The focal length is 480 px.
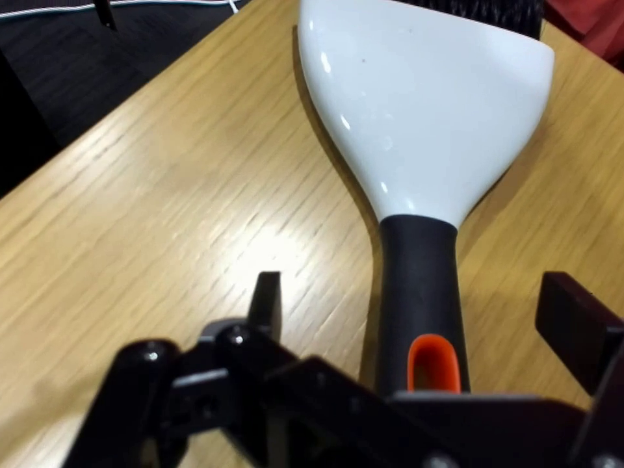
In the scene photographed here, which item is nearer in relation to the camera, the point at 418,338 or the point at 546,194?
the point at 418,338

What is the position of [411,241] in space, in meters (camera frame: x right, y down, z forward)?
(0.043, 0.003, 0.207)

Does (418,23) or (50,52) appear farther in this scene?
(50,52)

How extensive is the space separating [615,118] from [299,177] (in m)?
0.202

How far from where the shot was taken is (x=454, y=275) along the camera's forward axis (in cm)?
20.5

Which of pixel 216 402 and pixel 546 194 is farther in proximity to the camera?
pixel 546 194

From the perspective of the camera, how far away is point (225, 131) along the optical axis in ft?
0.773

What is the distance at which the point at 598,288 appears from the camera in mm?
243

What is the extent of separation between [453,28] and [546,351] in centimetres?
17.4

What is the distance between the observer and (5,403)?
0.178 metres

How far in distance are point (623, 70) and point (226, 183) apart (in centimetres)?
48.7

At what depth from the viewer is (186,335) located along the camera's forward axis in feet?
0.650

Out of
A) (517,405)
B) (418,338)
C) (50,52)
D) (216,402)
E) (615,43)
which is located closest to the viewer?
(517,405)

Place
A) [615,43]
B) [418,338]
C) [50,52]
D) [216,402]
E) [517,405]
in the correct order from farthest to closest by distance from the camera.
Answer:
[50,52] → [615,43] → [418,338] → [216,402] → [517,405]

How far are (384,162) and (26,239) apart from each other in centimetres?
16.0

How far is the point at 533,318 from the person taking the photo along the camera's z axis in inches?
9.06

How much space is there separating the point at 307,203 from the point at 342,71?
0.071 metres

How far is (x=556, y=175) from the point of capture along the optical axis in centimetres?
26.3

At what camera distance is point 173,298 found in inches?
7.98

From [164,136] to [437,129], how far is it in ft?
0.434

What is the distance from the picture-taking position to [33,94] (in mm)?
1066

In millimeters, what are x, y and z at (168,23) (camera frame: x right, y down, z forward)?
(-359, -527, 1203)

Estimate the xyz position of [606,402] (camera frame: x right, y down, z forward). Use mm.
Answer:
(52, 30, 84)
